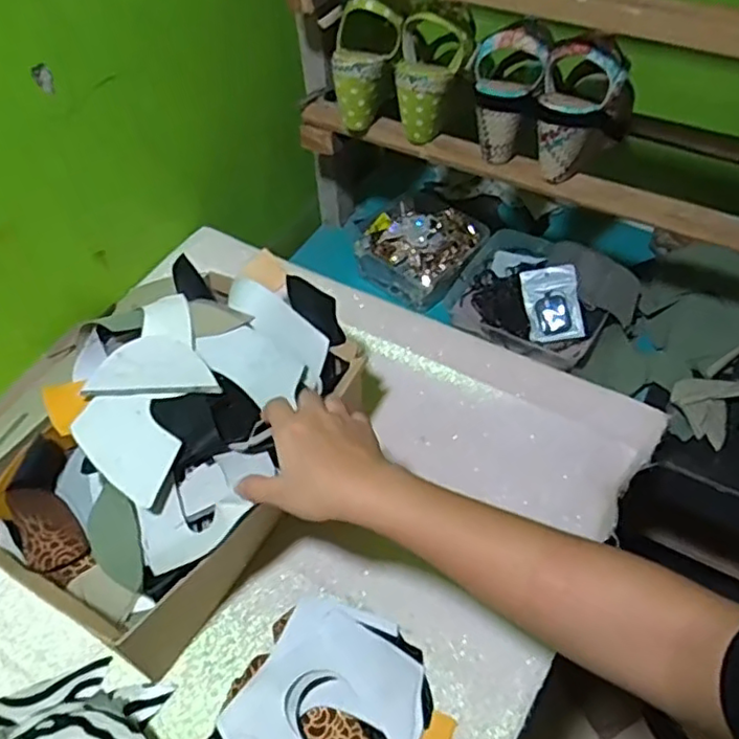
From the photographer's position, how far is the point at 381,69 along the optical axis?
75.3cm

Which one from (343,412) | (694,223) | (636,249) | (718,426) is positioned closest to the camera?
(343,412)

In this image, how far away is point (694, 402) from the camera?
2.673 ft

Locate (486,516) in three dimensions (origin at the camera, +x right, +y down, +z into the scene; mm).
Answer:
(72, 90, 405)

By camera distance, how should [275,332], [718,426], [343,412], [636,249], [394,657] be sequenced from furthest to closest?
[636,249]
[718,426]
[275,332]
[394,657]
[343,412]

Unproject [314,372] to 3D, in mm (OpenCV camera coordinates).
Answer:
(-52, 2, 621)

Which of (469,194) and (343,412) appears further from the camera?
(469,194)

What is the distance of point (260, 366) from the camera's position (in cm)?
58.7

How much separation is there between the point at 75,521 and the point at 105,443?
0.082m

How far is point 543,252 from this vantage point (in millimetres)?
955

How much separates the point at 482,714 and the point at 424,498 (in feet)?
0.779

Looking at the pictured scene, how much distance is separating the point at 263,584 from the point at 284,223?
62.1 cm

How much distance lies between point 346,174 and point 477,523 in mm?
859

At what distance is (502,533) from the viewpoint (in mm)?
396

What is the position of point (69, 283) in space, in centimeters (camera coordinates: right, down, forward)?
(-32.4, -9.3, 71.5)

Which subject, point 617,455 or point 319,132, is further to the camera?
point 319,132

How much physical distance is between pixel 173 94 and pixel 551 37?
1.385ft

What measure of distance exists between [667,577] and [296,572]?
1.117 ft

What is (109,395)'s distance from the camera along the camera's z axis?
55.7cm

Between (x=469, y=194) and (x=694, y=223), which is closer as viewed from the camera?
(x=694, y=223)

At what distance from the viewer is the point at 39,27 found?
58.4 centimetres

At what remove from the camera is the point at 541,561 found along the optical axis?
0.380 meters

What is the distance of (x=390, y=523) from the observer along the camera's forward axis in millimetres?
407
